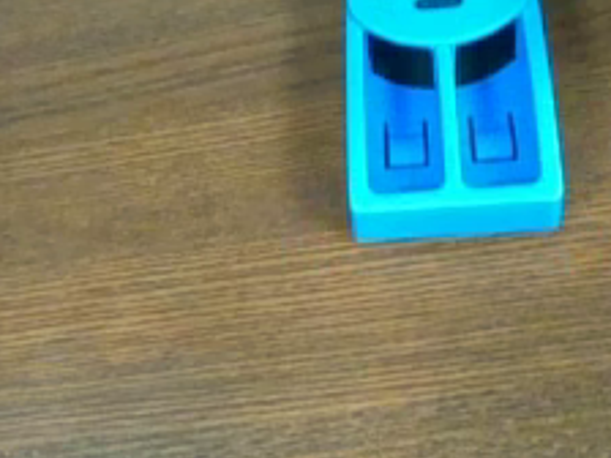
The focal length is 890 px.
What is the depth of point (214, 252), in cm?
24.0
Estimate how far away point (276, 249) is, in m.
0.237
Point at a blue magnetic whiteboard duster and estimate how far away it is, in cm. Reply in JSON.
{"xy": [454, 121], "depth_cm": 22.2}
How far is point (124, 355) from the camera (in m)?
0.229
